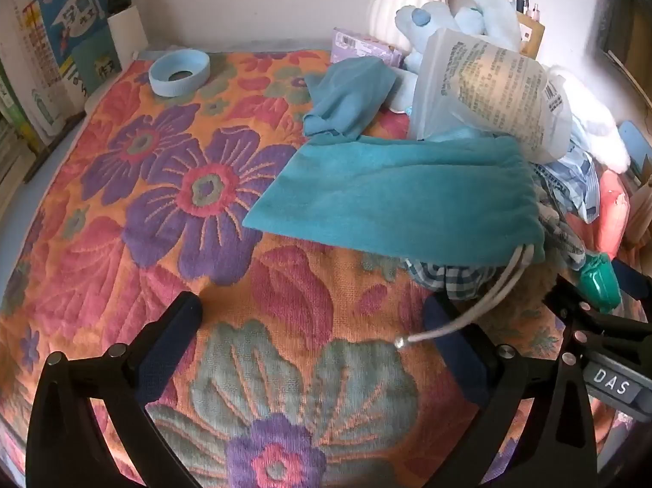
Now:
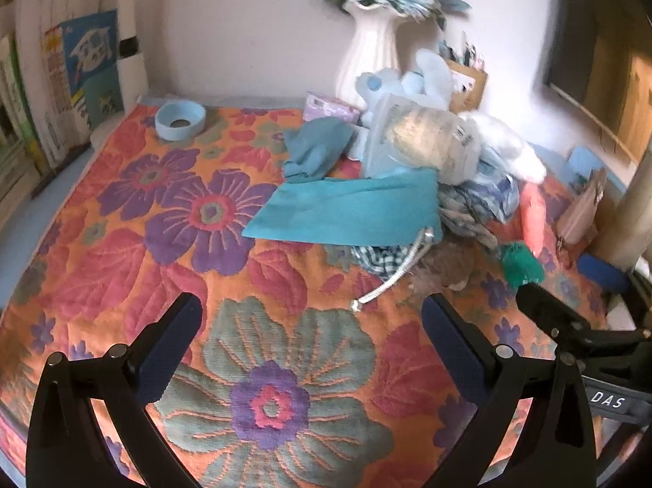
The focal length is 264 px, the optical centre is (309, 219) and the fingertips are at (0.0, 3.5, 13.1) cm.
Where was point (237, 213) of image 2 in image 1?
[240, 189]
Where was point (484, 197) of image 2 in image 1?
[565, 181]
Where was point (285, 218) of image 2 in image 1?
[304, 203]
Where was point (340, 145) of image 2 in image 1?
[380, 93]
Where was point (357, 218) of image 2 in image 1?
[409, 210]
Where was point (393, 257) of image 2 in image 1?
[459, 270]
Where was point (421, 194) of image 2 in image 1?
[505, 178]
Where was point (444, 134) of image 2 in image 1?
[532, 90]
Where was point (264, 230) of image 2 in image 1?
[273, 221]
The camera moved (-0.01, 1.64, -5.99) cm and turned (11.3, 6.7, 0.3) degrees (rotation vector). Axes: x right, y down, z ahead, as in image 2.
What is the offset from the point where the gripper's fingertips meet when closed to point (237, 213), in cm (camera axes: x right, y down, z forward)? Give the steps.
Match in image 1: (240, 189)
Lens distortion: small
Corrected for the turn = (240, 189) rotated by (-11.3, -6.7, -0.3) degrees = (206, 242)
Shift in x = 206 - 237 = -31 px
Pixels from centre = 206 - 309 = -103 px
Depth = (focal length * move right - pixels from centre * move ahead) / shift = (264 * (-0.01) - (-103) * (-5.99)) / (-31) = (-2.64 - 616.97) / (-31) = -619.61 / (-31) = 20.0 cm
Right of the camera ~ -5.6 cm
Down from the camera ~ -0.4 cm
From the fingertips = (right, down, depth) - fingertips = (-5.6, -0.4, 20.0) - (0.0, 3.5, 13.1) = (-5.6, -3.9, 6.9) cm
Would the fingertips close on that exact spot? no
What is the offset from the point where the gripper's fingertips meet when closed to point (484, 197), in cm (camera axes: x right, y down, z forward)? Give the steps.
Match in image 1: (565, 181)
Lens distortion: too large to triangulate
Estimated depth ~ 18.0 cm
Right of the camera ~ 14.2 cm
Down from the camera ~ -1.8 cm
From the fingertips = (right, down, depth) - fingertips = (14.2, -1.8, 18.0) - (0.0, 3.5, 13.1) = (14.2, -5.3, 4.9) cm
Would the fingertips close on that exact spot? no
